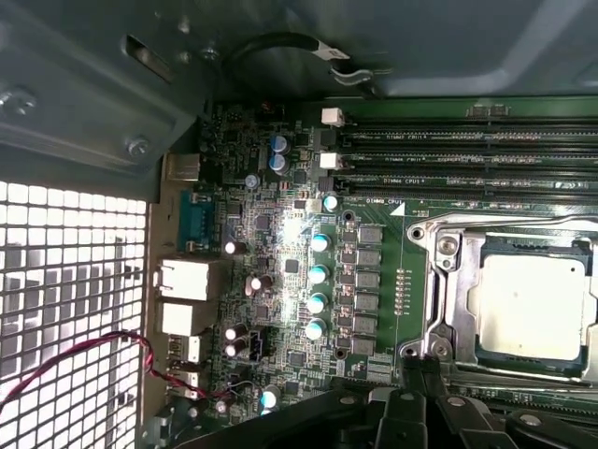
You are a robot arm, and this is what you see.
**Question:** Which has the larger distance to the camera, the point at (308,80) or the point at (242,256)?
Options: the point at (242,256) | the point at (308,80)
**Answer:** the point at (242,256)

**Question:** how far away is the pale grey-silver cpu seen at (530,307) from the camera in this shot
Options: 15.3 cm | 8.3 cm
**Answer:** 15.3 cm

**Question:** Which object, the point at (57,65) or the point at (417,146), has more distance to the camera?
Options: the point at (57,65) | the point at (417,146)
**Answer:** the point at (417,146)

**Question:** Compare the point at (358,382) with the point at (50,223): which one is closer to the camera?
Options: the point at (50,223) | the point at (358,382)
**Answer:** the point at (50,223)

**Question:** How much distance separates the camera from the point at (125,246)?
Options: 15.0 cm | 6.9 cm
**Answer:** 15.0 cm

